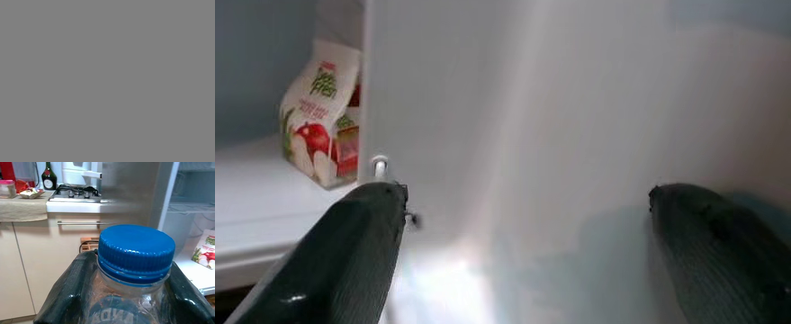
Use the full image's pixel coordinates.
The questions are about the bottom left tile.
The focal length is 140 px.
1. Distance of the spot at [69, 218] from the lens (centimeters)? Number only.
63.3
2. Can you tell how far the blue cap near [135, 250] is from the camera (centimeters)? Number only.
5.6
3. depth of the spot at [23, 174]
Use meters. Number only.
0.809
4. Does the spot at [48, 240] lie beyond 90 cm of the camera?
No.
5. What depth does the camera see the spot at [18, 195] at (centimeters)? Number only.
66.8
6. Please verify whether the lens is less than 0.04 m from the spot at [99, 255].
No.
